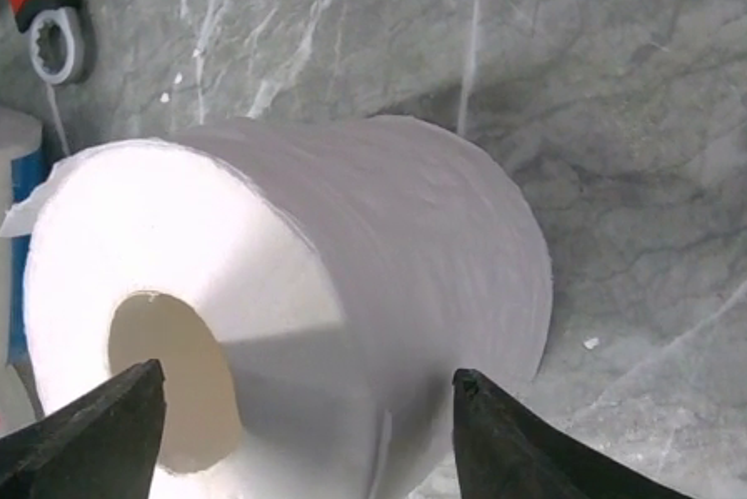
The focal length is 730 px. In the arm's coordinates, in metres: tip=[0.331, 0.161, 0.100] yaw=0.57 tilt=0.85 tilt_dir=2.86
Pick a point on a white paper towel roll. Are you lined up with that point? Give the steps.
White paper towel roll: at (310, 259)
Spot straight below the gripper: (303, 379)
Offset right in the picture: about 0.013 m
Offset up in the picture: about 0.029 m
Picture right, in the arm's axes = (cos(yaw), sin(yaw)) = (cos(0.57), sin(0.57)) = (0.842, 0.540)
Picture up, in the arm's axes = (-sin(yaw), cos(yaw)) = (-0.540, 0.842)
Move = offset right * picture right + offset up * picture up = 0.013 * (0.842, 0.540) + 0.029 * (-0.540, 0.842) = (-0.005, 0.031) m
Target = tip + move = (0.331, 0.161) + (-0.005, 0.031) = (0.326, 0.192) m
Distance to move = sqrt((-0.005)^2 + 0.031^2) = 0.031 m
Lined up (within 0.02 m)? 0.031 >= 0.02, so no
